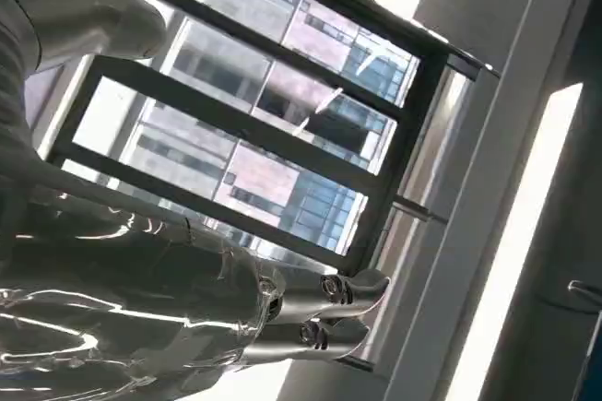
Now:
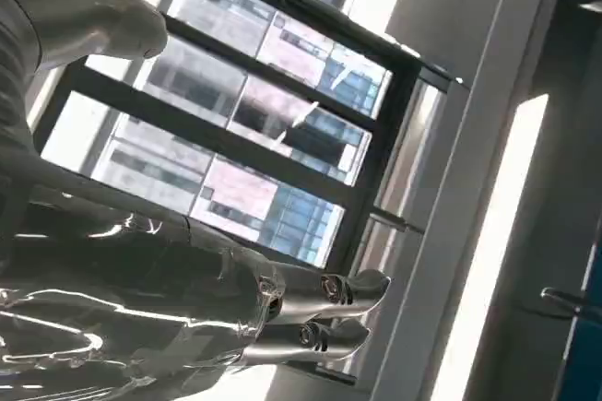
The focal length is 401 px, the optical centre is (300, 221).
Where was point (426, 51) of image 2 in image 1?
[454, 36]
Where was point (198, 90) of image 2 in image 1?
[222, 76]
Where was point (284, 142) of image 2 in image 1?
[307, 128]
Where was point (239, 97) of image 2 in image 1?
[263, 82]
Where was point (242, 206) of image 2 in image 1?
[264, 191]
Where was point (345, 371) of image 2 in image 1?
[363, 357]
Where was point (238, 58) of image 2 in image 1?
[262, 43]
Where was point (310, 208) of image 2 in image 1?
[331, 195]
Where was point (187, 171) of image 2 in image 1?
[211, 157]
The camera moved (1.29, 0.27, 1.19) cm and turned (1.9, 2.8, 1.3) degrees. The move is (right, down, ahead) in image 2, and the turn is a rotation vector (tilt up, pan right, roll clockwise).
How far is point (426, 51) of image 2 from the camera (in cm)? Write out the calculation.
Same point in image 1: (454, 36)
Lens distortion: small
Corrected for the turn = (454, 36) rotated by (-1.9, -2.8, -1.3) degrees = (426, 52)
Disparity in y = 52 − 51 = 1 px, too small to triangulate
Estimated depth ≈ 303.8 cm
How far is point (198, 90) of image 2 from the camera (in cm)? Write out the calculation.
Same point in image 1: (222, 76)
Lens distortion: small
Corrected for the turn = (222, 76) rotated by (-1.9, -2.8, -1.3) degrees = (199, 91)
Disparity in x = 199 − 198 = 1 px, too small to triangulate
Estimated depth ≈ 278.7 cm
